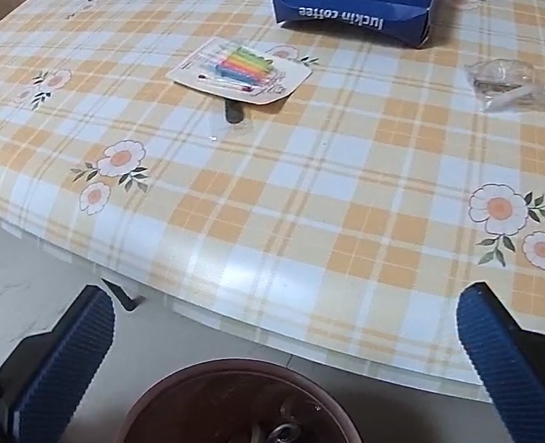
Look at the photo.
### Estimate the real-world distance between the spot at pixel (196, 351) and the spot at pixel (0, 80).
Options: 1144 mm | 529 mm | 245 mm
529 mm

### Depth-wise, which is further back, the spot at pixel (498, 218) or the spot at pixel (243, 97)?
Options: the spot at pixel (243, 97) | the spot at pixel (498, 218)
the spot at pixel (243, 97)

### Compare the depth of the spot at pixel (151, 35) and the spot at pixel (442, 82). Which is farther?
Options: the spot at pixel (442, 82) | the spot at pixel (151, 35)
the spot at pixel (151, 35)

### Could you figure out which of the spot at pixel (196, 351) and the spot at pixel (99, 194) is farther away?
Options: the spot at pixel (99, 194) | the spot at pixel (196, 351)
the spot at pixel (196, 351)

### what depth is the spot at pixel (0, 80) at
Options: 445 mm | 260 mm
445 mm

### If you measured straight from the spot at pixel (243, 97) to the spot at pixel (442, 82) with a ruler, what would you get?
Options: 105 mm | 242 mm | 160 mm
160 mm

